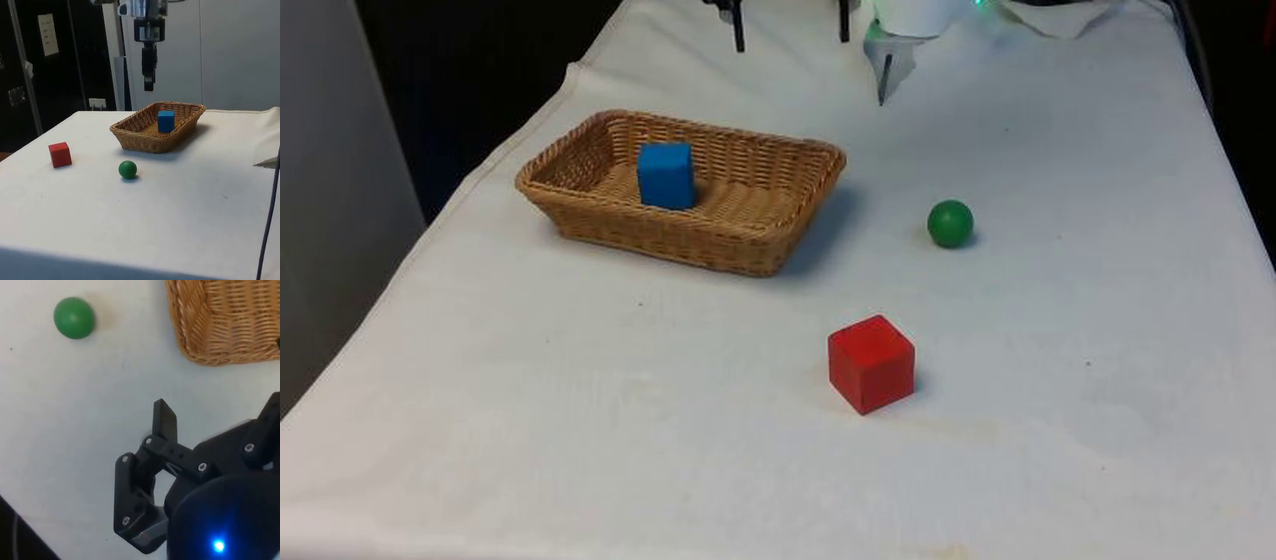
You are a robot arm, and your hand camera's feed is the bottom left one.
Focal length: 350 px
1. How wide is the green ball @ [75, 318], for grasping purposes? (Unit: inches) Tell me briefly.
That'd be about 1.7in.
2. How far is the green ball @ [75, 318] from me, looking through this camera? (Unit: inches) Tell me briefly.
It's about 14.8in away.
